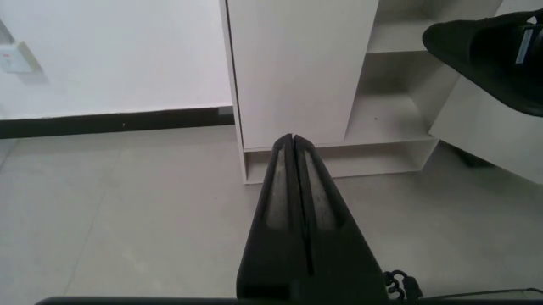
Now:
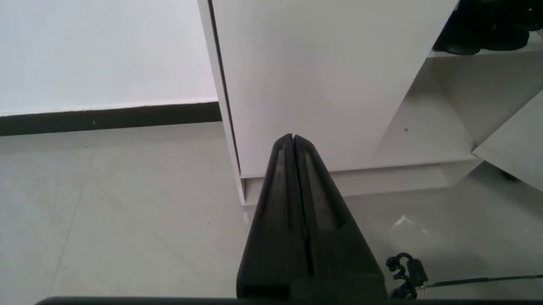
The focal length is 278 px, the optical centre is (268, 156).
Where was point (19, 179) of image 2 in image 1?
[61, 167]
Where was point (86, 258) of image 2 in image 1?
[115, 225]
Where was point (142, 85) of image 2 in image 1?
[166, 92]
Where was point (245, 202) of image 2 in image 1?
[247, 181]
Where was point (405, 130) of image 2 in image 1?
[375, 118]
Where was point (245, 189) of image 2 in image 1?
[247, 166]
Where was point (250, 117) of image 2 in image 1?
[253, 93]
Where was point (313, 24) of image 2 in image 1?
[292, 22]
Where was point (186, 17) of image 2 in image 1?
[204, 37]
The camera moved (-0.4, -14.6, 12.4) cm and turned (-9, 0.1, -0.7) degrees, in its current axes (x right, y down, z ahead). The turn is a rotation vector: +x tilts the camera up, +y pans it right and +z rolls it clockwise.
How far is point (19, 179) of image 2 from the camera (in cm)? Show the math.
Match in image 1: (61, 167)
Lens distortion: small
Without the rotation = (61, 167) rotated by (9, -0.1, 0.7) degrees = (59, 121)
Parallax in y = 121 - 179 = -58 px
Pixels from centre = 121 - 156 = -35 px
Depth = (focal length × move down - pixels from centre × move ahead) / parallax = (278 × (-14.6) - (-35) × 12.4) / (-58) = (-4058.8 - (-434)) / (-58) = -3624.8 / (-58) = 62.5 cm
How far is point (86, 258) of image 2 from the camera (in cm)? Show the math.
Match in image 1: (115, 225)
Lens distortion: small
Without the rotation = (115, 225) rotated by (9, -0.1, 0.7) degrees = (118, 178)
Parallax in y = 178 - 258 = -80 px
Pixels from centre = 178 - 156 = 22 px
Depth = (focal length × move down - pixels from centre × move ahead) / parallax = (278 × (-14.6) - 22 × 12.4) / (-80) = (-4058.8 - 272.8) / (-80) = -4331.6 / (-80) = 54.1 cm
